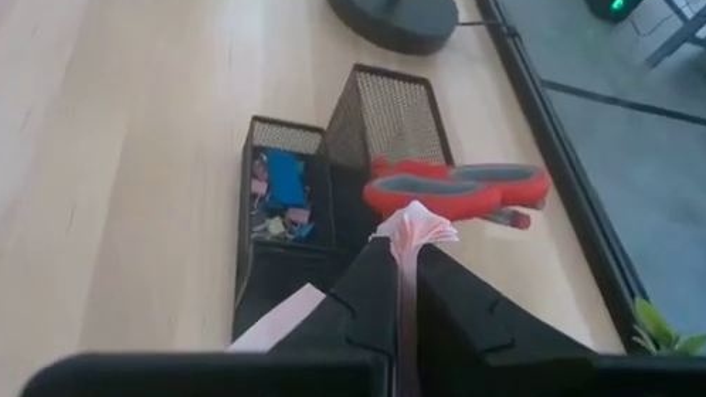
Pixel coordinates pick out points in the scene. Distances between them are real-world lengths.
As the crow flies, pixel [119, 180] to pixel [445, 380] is 10.6 in.
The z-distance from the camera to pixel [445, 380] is 2.8 in.
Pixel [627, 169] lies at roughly 77.9 in from the camera.
